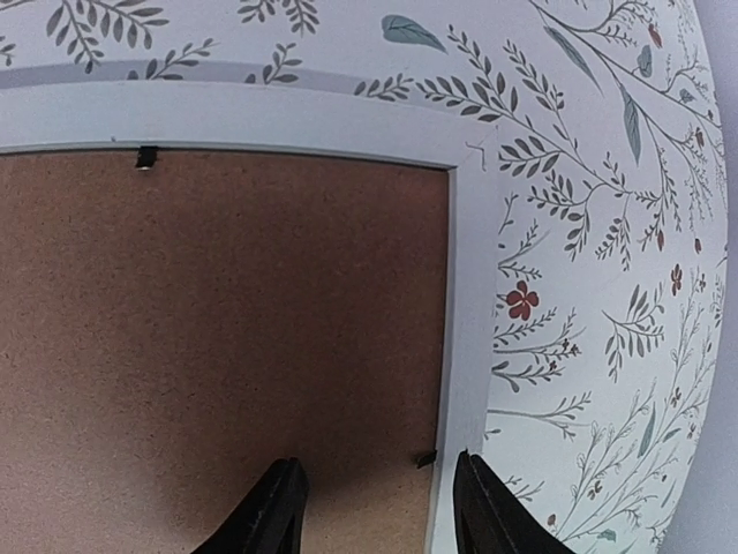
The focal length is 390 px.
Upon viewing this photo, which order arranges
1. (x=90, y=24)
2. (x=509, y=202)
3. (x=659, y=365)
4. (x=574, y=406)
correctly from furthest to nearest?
1. (x=659, y=365)
2. (x=574, y=406)
3. (x=509, y=202)
4. (x=90, y=24)

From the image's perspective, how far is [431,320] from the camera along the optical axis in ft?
0.348

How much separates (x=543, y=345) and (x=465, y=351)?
0.050 metres

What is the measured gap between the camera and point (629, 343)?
0.160 metres

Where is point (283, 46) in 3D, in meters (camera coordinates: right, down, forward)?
(-0.025, -0.065, 0.097)

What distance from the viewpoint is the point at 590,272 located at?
14.5cm

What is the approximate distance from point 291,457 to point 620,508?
21.7 centimetres

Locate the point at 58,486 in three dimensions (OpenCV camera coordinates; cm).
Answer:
(-8.4, 5.6, 7.1)

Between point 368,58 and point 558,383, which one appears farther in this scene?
point 558,383

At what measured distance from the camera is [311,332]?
9.5 cm

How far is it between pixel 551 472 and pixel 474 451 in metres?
0.067

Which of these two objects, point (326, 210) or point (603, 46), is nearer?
point (326, 210)

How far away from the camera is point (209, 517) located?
0.286ft

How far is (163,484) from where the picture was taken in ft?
0.271

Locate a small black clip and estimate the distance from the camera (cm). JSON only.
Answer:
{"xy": [145, 156], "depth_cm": 7.7}

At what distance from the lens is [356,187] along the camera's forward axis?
96 mm

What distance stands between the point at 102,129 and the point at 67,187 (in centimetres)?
1.6

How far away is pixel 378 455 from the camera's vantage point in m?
0.103
